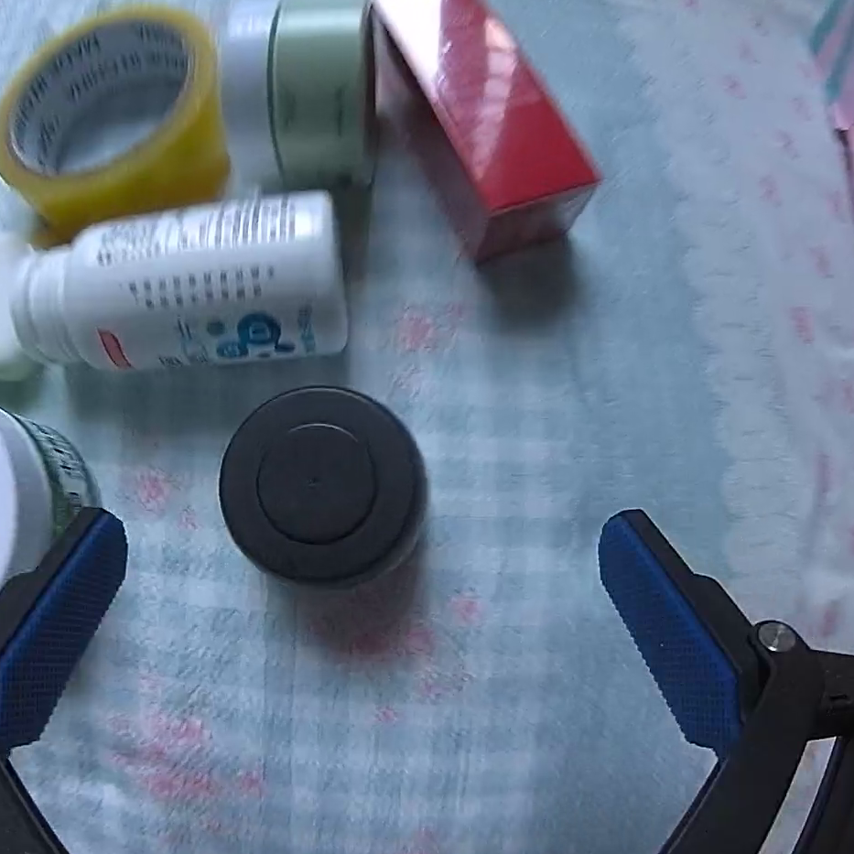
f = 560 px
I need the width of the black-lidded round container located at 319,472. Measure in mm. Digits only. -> 50
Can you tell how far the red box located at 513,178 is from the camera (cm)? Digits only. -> 15.6
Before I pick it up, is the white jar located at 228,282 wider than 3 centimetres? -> Yep
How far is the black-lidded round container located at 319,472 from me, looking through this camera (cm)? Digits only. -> 13.2
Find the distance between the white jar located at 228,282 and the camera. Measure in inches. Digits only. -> 5.8
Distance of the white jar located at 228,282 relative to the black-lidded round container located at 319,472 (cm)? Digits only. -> 5.6
